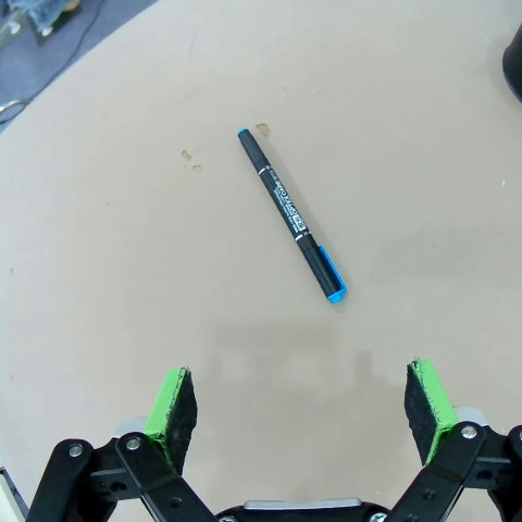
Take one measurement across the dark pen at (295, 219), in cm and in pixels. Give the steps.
Physical size ~ 13.1 cm
Opposite edges: (246, 129), (341, 301)
Size in the image = sqrt((341 - 246)**2 + (301 - 129)**2) = 196 px
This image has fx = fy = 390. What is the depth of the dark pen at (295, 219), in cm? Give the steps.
Depth = focal length * physical size / size in the image = 390 * 13.1 / 196 = 26.1 cm
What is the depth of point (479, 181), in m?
0.239
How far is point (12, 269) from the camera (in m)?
0.285
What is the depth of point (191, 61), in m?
0.279
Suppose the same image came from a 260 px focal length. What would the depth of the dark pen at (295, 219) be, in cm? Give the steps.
Depth = focal length * physical size / size in the image = 260 * 13.1 / 196 = 17.4 cm
